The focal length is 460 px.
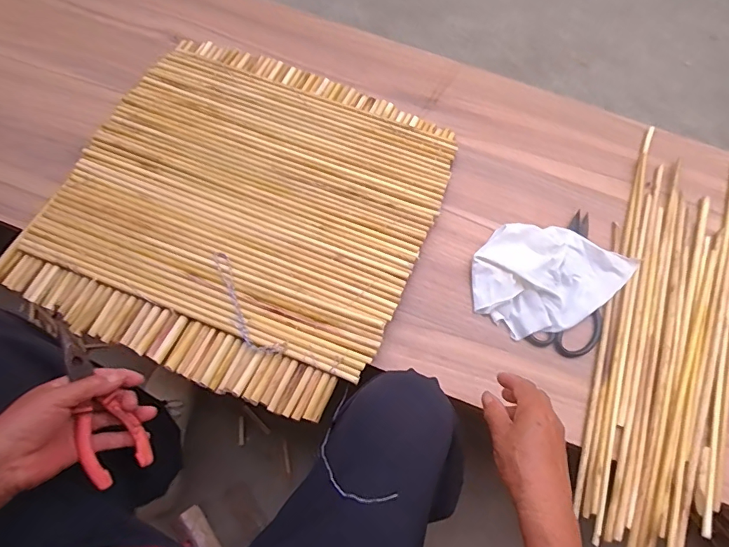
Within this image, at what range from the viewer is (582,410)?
0.525 metres

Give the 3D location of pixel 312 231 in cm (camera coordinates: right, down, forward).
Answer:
(-6.6, -5.4, 59.4)

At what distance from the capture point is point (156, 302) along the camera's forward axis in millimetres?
559

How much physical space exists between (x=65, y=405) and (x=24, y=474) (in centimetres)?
5.6

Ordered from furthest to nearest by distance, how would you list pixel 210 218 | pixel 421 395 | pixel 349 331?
pixel 210 218 → pixel 349 331 → pixel 421 395

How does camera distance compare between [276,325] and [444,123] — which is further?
[444,123]

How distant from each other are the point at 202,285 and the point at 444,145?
371 millimetres

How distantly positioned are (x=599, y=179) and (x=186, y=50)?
64.1cm

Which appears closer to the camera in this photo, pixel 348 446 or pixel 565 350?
pixel 348 446

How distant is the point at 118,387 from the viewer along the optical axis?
45.0cm

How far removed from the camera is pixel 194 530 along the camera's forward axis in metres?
0.530

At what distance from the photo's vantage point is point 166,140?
2.117ft

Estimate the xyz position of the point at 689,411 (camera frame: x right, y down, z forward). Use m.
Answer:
(0.383, 0.162, 0.516)

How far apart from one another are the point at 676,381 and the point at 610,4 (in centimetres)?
101.4

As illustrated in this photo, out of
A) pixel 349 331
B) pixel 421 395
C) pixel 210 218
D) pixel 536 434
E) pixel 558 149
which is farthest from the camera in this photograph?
pixel 558 149

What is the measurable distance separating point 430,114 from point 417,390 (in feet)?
1.408

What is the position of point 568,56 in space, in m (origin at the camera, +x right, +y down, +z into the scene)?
(0.491, -0.522, 1.069)

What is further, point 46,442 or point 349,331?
point 349,331

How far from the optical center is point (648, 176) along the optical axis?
631 mm

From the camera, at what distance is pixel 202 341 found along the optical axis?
0.542 metres

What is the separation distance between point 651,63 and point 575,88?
20.1cm

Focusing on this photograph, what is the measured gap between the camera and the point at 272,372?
526 millimetres

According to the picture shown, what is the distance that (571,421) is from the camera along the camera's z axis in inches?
20.59
